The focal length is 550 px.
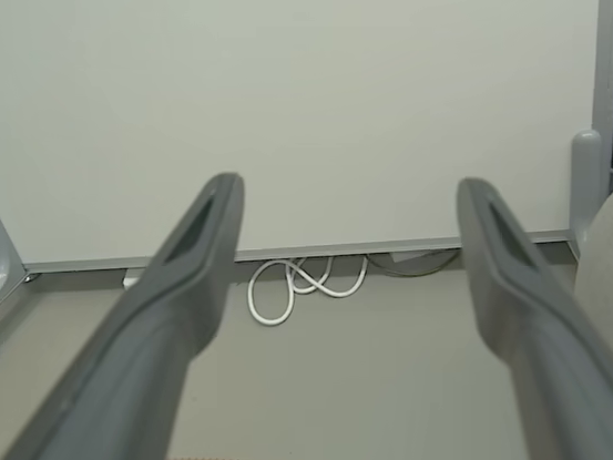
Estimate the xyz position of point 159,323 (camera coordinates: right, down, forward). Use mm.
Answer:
(-20, 13, 79)

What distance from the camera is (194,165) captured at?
0.828 meters

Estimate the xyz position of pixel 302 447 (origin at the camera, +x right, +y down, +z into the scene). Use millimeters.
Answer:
(-4, 258, 684)

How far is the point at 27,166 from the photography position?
2.901 ft

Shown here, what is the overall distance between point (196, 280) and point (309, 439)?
65.2 centimetres

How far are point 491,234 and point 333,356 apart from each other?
0.725 metres

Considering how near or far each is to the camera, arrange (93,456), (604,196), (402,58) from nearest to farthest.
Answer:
(93,456)
(402,58)
(604,196)

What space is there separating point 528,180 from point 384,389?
0.351 metres

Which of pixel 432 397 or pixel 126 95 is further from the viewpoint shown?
pixel 126 95

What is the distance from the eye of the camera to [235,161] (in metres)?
0.808

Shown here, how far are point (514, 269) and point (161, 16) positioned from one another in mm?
723

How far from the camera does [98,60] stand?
2.478 feet

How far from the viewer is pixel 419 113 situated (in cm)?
71.9

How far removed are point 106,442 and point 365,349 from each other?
2.440 ft

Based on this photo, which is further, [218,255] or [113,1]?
[113,1]

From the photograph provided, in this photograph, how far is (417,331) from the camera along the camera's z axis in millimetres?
796

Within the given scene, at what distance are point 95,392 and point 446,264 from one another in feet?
2.832

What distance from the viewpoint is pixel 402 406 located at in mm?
699

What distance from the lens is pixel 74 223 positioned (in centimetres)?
93.2

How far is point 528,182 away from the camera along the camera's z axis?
2.463 feet

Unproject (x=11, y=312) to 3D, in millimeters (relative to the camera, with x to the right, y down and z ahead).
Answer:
(-521, 142, 1026)

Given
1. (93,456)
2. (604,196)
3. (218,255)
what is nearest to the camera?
(93,456)

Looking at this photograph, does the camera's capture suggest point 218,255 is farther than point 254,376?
No
